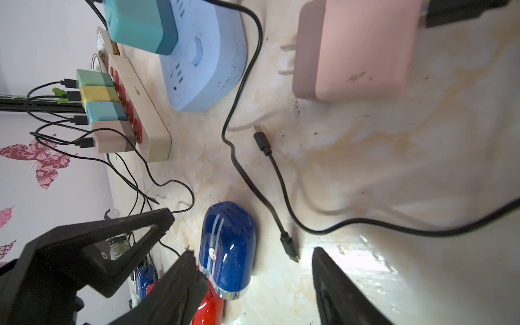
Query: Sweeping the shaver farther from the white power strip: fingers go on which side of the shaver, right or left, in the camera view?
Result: left
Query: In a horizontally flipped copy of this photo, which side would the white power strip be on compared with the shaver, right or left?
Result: right
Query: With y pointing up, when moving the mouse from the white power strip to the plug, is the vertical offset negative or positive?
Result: negative
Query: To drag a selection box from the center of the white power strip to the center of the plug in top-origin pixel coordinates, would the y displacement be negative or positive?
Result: positive
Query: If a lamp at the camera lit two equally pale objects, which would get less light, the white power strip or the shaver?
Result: the white power strip
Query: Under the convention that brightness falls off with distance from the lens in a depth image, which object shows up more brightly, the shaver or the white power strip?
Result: the shaver
